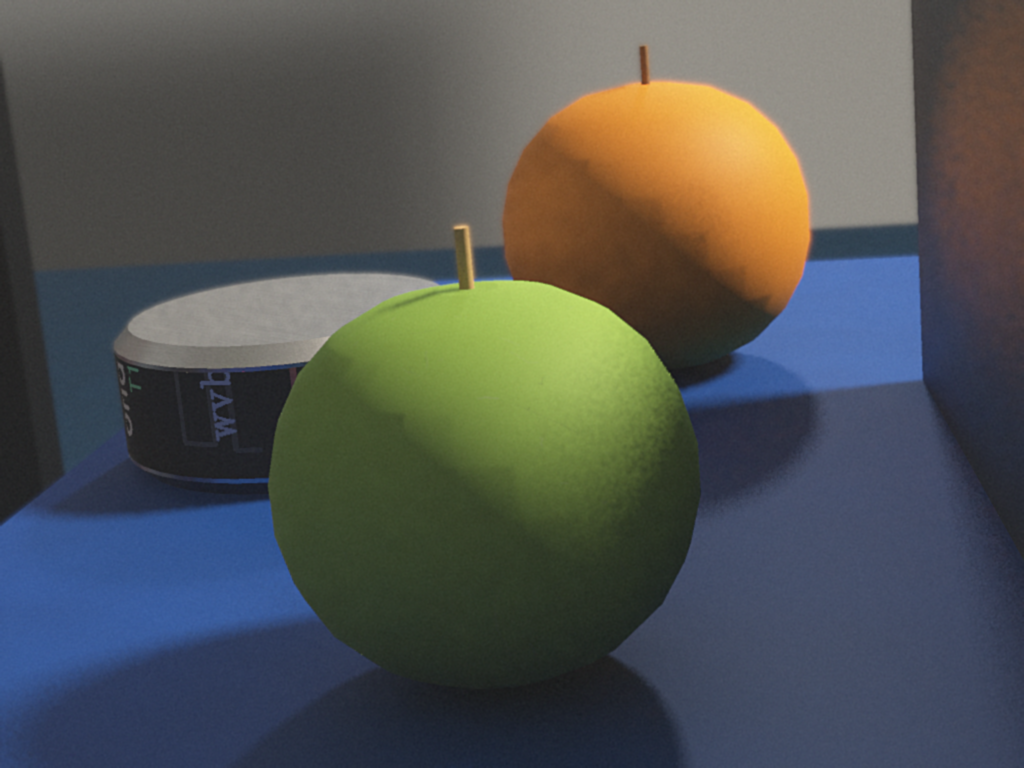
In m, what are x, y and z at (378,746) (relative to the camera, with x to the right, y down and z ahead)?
(-0.021, 0.057, 0.297)

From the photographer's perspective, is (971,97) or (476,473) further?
(971,97)

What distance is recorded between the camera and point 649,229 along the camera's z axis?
1.528ft

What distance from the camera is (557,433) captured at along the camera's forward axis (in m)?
0.284

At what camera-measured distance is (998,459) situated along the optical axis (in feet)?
1.217

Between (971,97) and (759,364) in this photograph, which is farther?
(759,364)

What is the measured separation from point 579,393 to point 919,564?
99 millimetres

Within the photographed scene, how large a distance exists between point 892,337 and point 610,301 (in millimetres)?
93

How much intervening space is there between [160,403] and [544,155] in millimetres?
121

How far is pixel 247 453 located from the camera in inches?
16.72

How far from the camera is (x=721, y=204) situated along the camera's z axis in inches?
18.42

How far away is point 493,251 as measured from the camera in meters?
4.819

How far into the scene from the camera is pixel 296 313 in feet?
1.479

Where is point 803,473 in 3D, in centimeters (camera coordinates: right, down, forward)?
(6.4, 2.0, 41.2)

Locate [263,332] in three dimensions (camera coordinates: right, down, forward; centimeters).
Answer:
(-5.7, -1.2, 43.4)

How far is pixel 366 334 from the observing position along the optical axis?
300 mm

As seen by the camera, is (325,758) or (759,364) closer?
(325,758)

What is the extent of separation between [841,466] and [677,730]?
13.4 cm

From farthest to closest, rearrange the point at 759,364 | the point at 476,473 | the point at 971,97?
the point at 759,364 > the point at 971,97 > the point at 476,473

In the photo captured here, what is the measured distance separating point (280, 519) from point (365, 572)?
0.022 metres

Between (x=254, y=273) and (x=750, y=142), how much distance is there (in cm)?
439.7

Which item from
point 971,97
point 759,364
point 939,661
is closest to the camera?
point 939,661

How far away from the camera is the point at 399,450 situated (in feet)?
0.930
